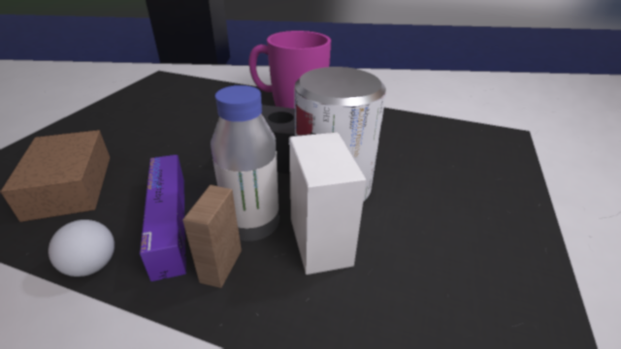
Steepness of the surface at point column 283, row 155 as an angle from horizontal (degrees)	90
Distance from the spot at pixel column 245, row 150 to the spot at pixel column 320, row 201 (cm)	6
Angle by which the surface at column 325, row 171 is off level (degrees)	0
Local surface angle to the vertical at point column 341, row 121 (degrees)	0
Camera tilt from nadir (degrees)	54
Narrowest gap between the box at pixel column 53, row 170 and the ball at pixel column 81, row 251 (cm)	5
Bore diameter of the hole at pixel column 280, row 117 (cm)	3
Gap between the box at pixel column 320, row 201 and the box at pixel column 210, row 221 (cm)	5
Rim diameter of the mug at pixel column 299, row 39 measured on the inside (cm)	7
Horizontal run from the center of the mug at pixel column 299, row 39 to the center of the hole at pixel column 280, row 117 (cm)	13
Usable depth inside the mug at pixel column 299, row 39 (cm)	8
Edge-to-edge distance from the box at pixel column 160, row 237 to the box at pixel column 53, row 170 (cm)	5
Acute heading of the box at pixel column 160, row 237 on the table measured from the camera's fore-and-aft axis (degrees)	18
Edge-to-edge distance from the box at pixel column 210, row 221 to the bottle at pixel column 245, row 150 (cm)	1
